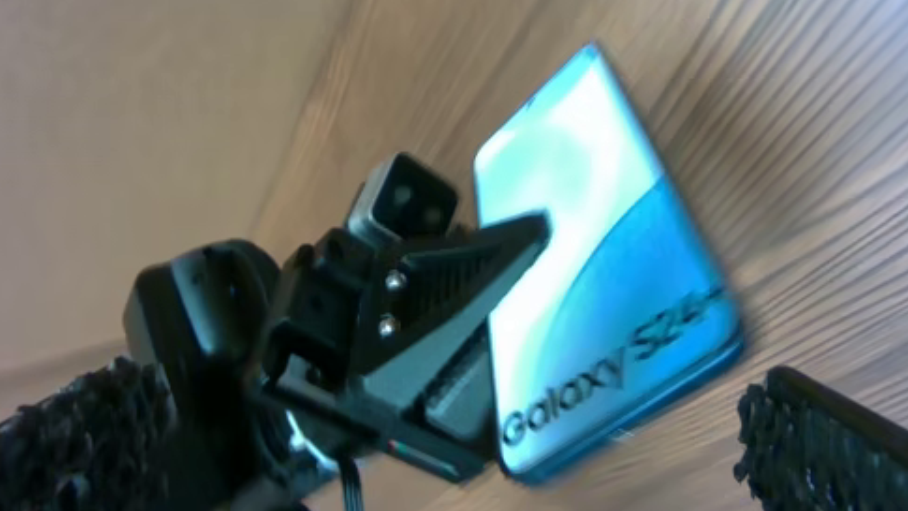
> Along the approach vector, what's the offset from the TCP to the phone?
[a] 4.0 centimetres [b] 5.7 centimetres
b
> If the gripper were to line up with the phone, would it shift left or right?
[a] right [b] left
a
